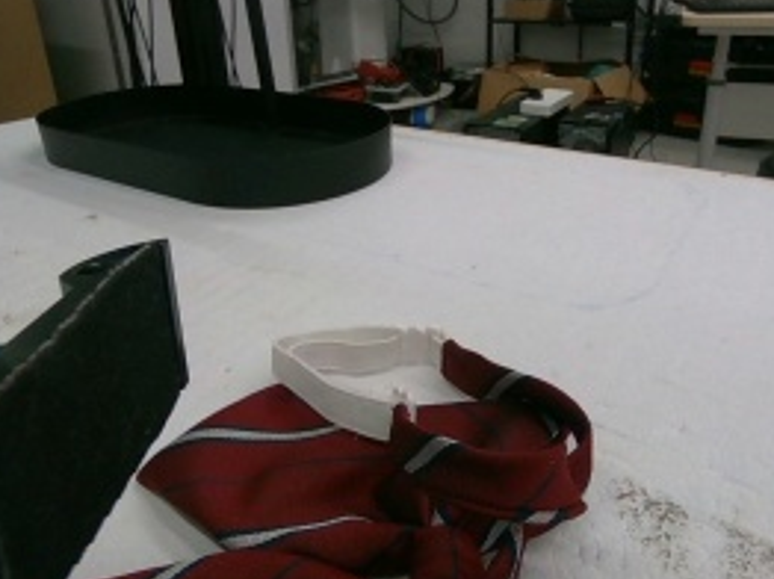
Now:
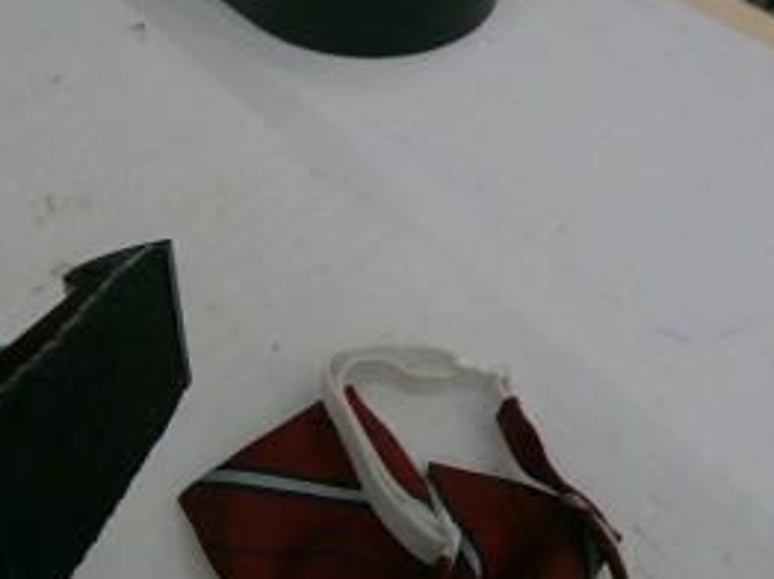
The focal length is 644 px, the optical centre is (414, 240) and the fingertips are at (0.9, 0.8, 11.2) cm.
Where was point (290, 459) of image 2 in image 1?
[251, 420]
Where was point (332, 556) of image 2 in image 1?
[298, 465]
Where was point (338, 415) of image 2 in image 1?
[292, 374]
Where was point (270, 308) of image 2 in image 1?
[221, 347]
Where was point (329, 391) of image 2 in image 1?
[282, 362]
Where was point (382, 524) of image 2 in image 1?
[344, 436]
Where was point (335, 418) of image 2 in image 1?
[289, 381]
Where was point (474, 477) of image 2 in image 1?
[427, 407]
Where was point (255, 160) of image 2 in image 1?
[199, 270]
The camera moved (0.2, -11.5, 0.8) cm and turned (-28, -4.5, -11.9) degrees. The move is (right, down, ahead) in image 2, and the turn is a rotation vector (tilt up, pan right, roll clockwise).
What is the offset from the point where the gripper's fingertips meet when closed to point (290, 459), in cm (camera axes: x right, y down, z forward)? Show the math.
In image 1: (251, 420)
Lens distortion: small
Corrected for the turn = (251, 420) rotated by (28, 4.5, 11.9) degrees = (305, 69)
Disparity in y = 69 - 459 = -390 px
Pixels from centre = 69 - 240 = -171 px
Depth = (focal length * move down - pixels from centre * move ahead) / disparity = (644 * (-11.5) - (-171) * 0.8) / (-390) = (-7406 - (-136.8)) / (-390) = -7269.2 / (-390) = 18.6 cm
Right of the camera = (x - centre x) * depth / focal length = (290 - 414) * 18.6 / 644 = -3.6 cm
Down from the camera = (y - centre y) * depth / focal length = (459 - 240) * 18.6 / 644 = 6.3 cm
From the fingertips = (right, down, depth) - fingertips = (-3.6, 6.3, 18.6) - (0.9, 0.8, 11.2) = (-4.5, 5.5, 7.4) cm
Would the fingertips close on that exact spot? no
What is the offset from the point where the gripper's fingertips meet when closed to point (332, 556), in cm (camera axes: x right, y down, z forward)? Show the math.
In image 1: (298, 465)
Lens distortion: small
Corrected for the turn = (298, 465) rotated by (28, 4.5, 11.9) degrees = (344, 120)
Disparity in y = 120 - 556 = -436 px
Pixels from centre = 120 - 240 = -120 px
Depth = (focal length * move down - pixels from centre * move ahead) / disparity = (644 * (-11.5) - (-120) * 0.8) / (-436) = (-7406 - (-96)) / (-436) = -7310 / (-436) = 16.8 cm
Right of the camera = (x - centre x) * depth / focal length = (332 - 414) * 16.8 / 644 = -2.1 cm
Down from the camera = (y - centre y) * depth / focal length = (556 - 240) * 16.8 / 644 = 8.2 cm
From the fingertips = (right, down, depth) - fingertips = (-2.1, 8.2, 16.8) - (0.9, 0.8, 11.2) = (-3.0, 7.4, 5.6) cm
Would the fingertips close on that exact spot? no
